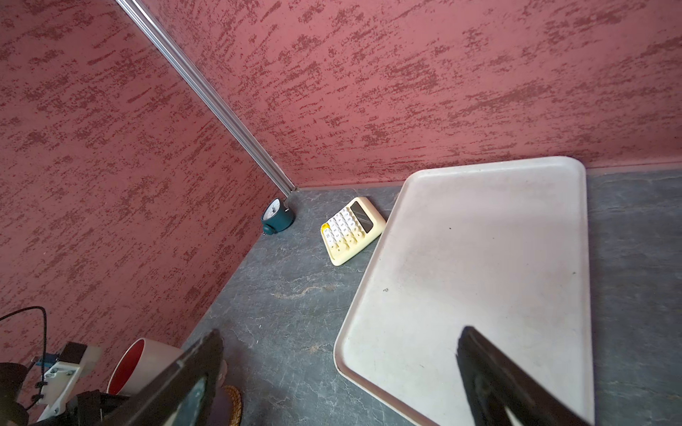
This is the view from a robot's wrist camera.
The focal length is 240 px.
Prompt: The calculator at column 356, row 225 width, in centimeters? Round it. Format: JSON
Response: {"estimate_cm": 13}

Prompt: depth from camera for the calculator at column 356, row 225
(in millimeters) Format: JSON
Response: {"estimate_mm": 494}

